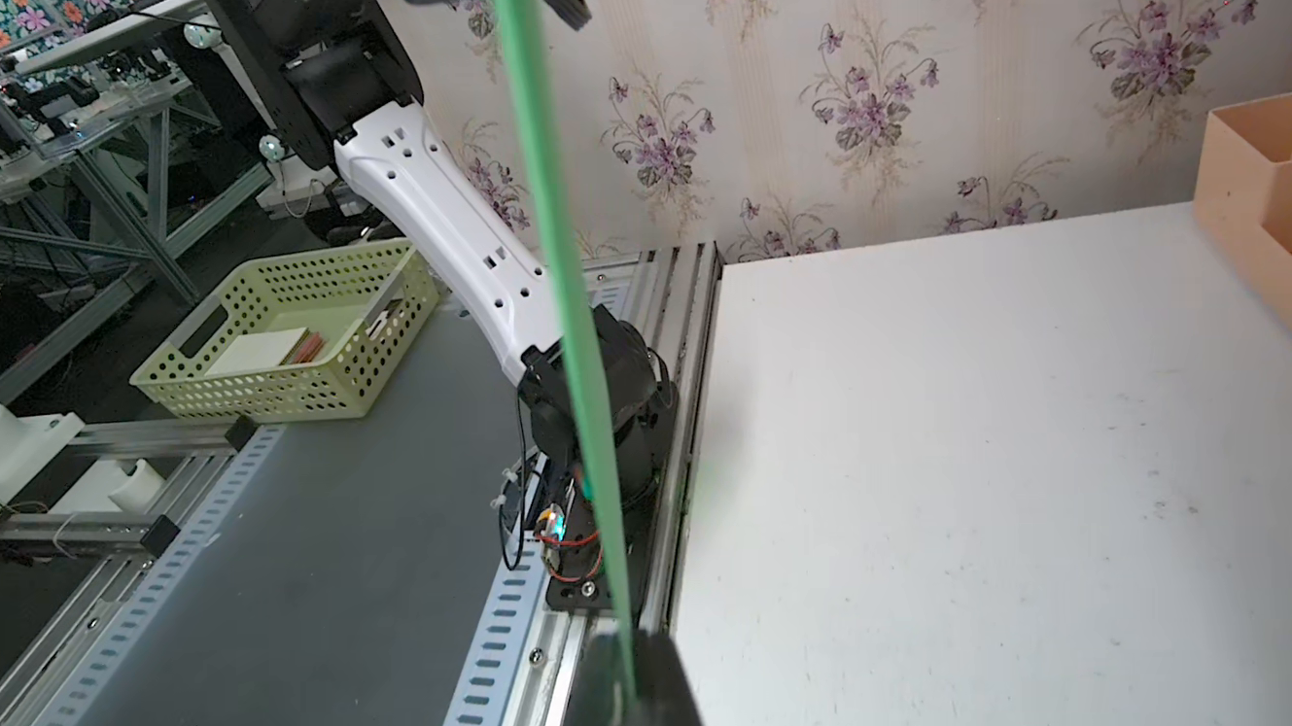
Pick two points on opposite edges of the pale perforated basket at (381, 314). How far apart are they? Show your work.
Physical size ≈ 32.1 cm
Edges: (146, 362), (425, 321)
Size in the image = √((425 - 146)² + (362 - 321)²) = 282 px
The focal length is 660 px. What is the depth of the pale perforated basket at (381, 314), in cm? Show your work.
Distance = focal length · physical size / size in the image = 660 · 32.1 / 282 = 75.1 cm
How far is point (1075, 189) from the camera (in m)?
0.638
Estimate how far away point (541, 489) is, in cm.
54.6
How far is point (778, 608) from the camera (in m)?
0.414
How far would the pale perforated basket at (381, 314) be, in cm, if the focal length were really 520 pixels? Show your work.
Distance = focal length · physical size / size in the image = 520 · 32.1 / 282 = 59.2 cm
